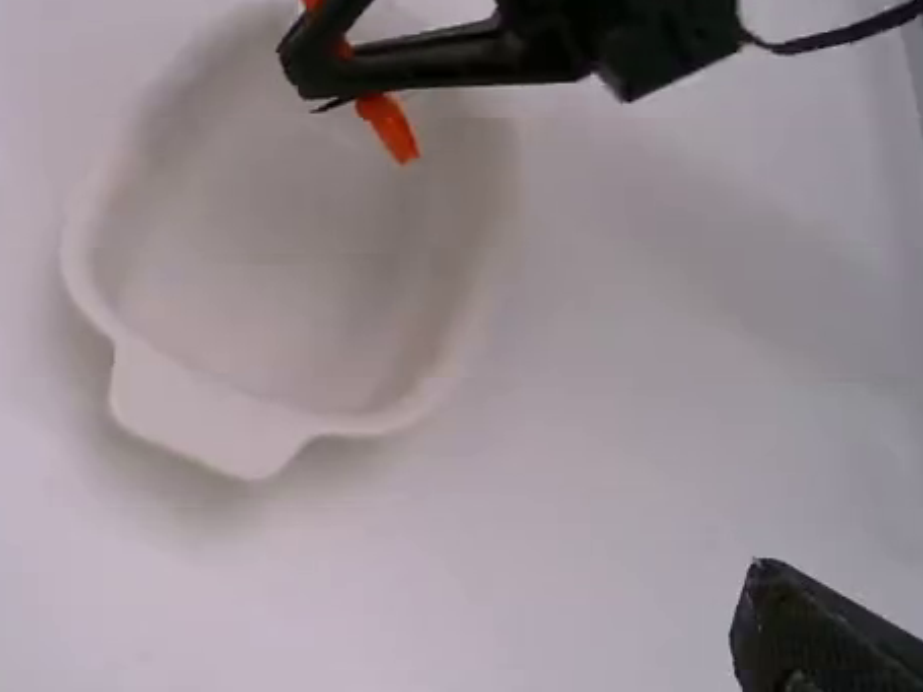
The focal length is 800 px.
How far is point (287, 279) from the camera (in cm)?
31.3
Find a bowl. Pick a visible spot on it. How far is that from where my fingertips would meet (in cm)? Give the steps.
Where the fingertips would meet: pixel (352, 608), depth: about 9.5 cm
Bowl: pixel (280, 293), depth: about 30.8 cm
Ahead = object depth - fingertip depth = 30.8 - 9.5 = 21.3 cm
Right of the fingertips: about -2.7 cm
Down from the fingertips: about -4.5 cm
Distance = sqrt(ahead^2 + right^2 + down^2) = sqrt(21.3^2 + (-2.7)^2 + (-4.5)^2) = 21.9 cm
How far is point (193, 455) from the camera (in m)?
0.22
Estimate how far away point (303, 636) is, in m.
0.24
